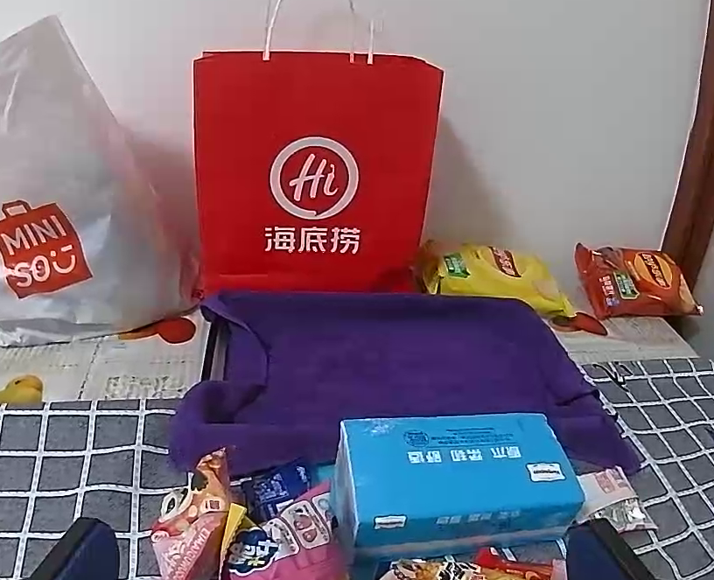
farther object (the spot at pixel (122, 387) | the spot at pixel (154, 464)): spot at pixel (122, 387)
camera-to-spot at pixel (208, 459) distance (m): 0.31
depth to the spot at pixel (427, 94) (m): 0.48
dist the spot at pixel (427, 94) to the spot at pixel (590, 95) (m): 0.32
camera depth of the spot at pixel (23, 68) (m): 0.34
